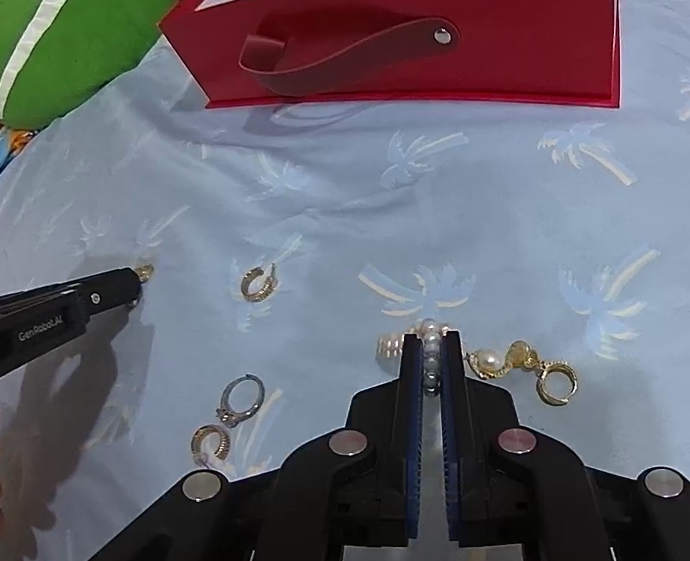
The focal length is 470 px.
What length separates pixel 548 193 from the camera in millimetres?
203

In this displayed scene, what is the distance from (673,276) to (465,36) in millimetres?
167

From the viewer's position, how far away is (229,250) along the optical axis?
0.836 ft

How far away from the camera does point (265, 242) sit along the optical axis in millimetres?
248

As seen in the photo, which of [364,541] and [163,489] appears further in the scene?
[163,489]

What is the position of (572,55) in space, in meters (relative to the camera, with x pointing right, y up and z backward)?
(0.118, 0.120, -0.209)

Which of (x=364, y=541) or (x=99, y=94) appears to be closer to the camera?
(x=364, y=541)

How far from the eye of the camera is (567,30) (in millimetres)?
196

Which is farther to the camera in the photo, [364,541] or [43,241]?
[43,241]

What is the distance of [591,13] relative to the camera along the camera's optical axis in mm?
181

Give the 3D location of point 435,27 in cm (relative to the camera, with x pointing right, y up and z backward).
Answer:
(4.6, 13.9, -22.9)

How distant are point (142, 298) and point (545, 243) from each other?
0.217m

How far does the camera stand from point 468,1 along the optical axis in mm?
207

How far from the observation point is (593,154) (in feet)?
0.679

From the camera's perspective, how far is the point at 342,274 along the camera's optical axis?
21.7 cm

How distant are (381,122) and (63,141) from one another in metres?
0.434

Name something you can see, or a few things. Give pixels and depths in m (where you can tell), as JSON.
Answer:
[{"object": "silver ring", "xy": [238, 399]}, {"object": "ribbed gold hoop", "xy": [259, 284]}, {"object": "green cushion", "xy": [65, 26], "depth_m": 0.517}, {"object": "small gold hoop", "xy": [207, 442]}, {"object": "pearl drop earring", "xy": [524, 366], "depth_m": 0.161}, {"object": "pearl strand", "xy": [431, 331]}]

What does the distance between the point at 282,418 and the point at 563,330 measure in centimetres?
11.5
